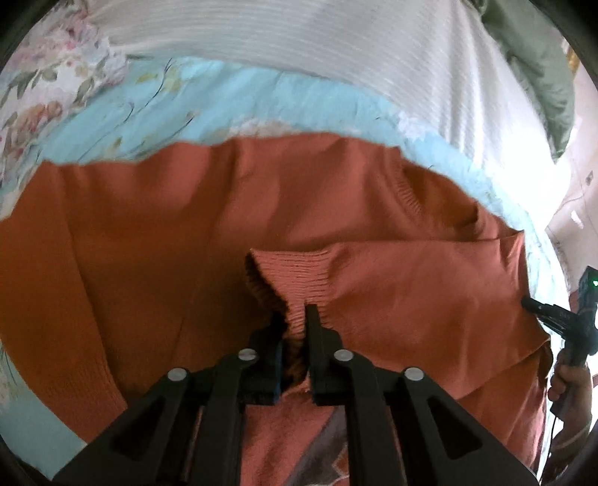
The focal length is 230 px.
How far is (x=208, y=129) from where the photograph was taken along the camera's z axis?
0.176 m

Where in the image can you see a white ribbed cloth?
[336,44]

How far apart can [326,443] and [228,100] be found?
0.969ft

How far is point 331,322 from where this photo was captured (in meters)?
0.129

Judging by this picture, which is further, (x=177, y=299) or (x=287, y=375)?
(x=177, y=299)

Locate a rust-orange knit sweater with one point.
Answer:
(186,231)

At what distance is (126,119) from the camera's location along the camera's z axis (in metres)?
0.154

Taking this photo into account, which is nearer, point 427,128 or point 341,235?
point 341,235

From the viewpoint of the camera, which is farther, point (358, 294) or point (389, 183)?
point (389, 183)

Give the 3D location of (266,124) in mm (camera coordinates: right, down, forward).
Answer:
(-27, -124, 198)

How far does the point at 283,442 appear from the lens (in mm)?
84

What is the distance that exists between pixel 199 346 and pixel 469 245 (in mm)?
282

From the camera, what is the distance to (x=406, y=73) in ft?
0.771

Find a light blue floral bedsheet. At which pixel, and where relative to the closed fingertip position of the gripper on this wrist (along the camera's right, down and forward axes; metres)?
[232,100], offset (-0.066, -0.195, 0.069)

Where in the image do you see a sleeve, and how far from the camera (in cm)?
(299, 273), 12.9 cm

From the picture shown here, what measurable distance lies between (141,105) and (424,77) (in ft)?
1.248

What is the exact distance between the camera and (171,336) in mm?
100

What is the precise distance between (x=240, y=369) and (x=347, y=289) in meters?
0.091

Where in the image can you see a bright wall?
[575, 194]

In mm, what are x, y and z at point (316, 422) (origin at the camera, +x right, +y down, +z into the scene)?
(11, 85, 93)

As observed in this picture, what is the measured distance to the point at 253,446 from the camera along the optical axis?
0.079m

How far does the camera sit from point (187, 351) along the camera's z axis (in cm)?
9.8
